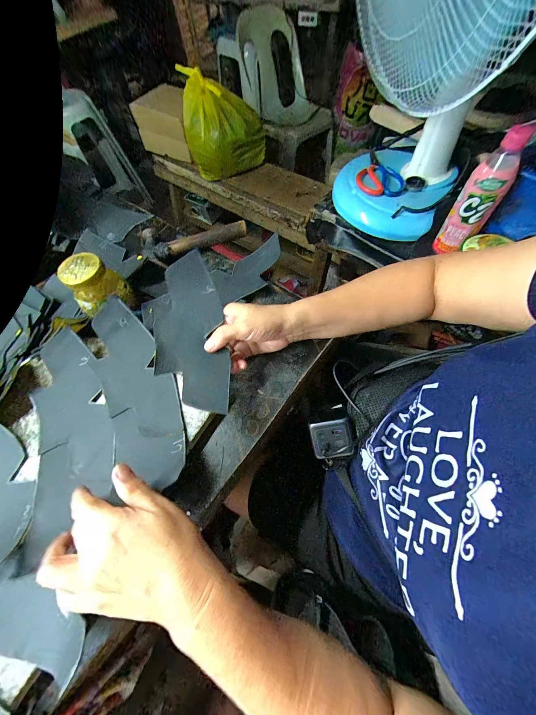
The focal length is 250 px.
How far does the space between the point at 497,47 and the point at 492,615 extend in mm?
545

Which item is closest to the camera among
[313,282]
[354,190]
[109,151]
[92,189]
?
[92,189]

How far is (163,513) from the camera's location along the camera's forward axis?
21.1 centimetres

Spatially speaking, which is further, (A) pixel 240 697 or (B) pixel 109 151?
(B) pixel 109 151

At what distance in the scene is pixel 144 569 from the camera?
0.618ft

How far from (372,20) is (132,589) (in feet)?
2.627

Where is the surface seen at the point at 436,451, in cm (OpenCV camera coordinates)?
(14.7, 8.3, 22.1)

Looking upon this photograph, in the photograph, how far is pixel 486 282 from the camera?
0.848 ft

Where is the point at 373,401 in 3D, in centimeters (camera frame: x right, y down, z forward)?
(14.1, 5.9, 34.0)

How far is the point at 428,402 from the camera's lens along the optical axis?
252 mm

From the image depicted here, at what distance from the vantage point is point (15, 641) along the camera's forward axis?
21.9 cm

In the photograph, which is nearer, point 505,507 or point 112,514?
point 505,507

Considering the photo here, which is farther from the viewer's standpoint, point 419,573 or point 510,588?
point 419,573

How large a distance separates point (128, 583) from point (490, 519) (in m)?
0.256

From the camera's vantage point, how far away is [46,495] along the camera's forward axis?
27.3 centimetres

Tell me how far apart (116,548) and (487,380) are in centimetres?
32.0

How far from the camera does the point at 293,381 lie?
335 millimetres

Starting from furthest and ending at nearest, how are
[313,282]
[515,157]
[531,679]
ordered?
[313,282], [515,157], [531,679]

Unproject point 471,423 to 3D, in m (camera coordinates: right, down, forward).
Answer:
(0.162, 0.053, 0.202)

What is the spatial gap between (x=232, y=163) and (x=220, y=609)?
120.3 cm

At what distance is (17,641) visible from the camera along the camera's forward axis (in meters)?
0.219

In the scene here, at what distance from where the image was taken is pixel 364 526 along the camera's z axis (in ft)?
1.016

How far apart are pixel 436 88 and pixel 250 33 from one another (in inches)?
68.23
